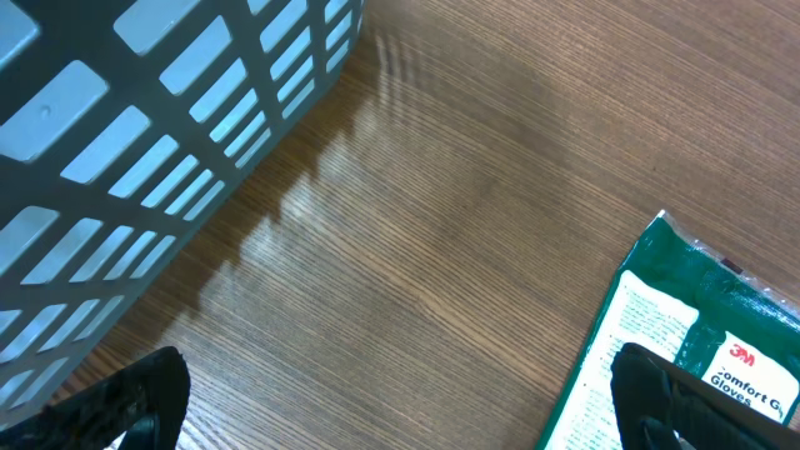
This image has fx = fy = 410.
the green package side relative to gripper (left/right):
right
camera depth of the green package (centimetres):
25.6
